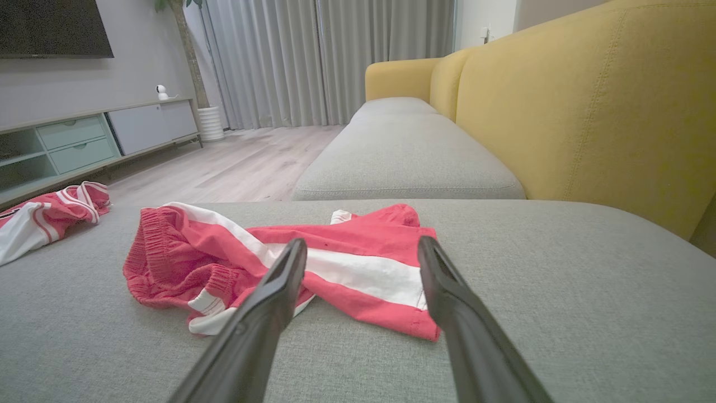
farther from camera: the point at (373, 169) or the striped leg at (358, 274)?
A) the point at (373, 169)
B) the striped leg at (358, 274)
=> A)
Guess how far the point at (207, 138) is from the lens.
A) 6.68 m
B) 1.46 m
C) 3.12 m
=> C)
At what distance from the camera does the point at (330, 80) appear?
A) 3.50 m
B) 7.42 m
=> A)
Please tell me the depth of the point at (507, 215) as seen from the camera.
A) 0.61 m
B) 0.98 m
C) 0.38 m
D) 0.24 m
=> C)
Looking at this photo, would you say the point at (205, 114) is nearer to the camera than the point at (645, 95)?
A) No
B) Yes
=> A)
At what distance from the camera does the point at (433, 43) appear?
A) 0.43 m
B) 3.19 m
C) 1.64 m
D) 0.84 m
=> B)
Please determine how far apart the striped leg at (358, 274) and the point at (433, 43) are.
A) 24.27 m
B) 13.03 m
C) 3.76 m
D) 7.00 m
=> C)
